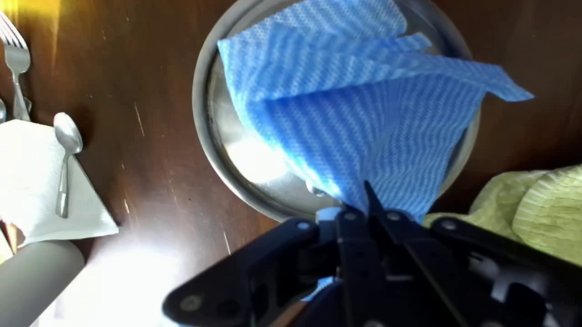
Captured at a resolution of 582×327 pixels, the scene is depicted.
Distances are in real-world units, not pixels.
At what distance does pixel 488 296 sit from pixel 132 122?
370 mm

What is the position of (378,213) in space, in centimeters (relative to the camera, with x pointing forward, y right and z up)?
(13.2, 3.4, -1.9)

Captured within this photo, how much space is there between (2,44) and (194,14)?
0.724ft

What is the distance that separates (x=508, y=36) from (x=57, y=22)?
1.356 ft

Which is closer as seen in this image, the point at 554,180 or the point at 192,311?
the point at 192,311

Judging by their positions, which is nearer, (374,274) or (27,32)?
(374,274)

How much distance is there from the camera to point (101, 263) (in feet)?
1.550

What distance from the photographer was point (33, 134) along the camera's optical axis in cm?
38.3

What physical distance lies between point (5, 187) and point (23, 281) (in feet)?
0.400

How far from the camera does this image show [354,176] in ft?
0.515

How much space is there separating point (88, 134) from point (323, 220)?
0.353 m

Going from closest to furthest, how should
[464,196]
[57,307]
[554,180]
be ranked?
[554,180], [464,196], [57,307]

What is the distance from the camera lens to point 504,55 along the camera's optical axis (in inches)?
10.84

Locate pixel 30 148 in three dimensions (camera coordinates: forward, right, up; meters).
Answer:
(0.392, -0.309, 0.021)

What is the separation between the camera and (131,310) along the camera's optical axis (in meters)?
0.507

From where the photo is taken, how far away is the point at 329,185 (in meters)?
0.156

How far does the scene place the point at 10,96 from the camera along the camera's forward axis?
1.232 ft

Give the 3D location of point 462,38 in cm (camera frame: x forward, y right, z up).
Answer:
(24.8, 12.6, 9.5)

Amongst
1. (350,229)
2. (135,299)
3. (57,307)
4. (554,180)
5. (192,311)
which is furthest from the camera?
(57,307)

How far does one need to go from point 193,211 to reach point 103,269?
0.630 ft

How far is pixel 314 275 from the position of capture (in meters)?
0.125

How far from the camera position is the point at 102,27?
324 millimetres

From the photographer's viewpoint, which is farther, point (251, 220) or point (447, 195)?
point (251, 220)
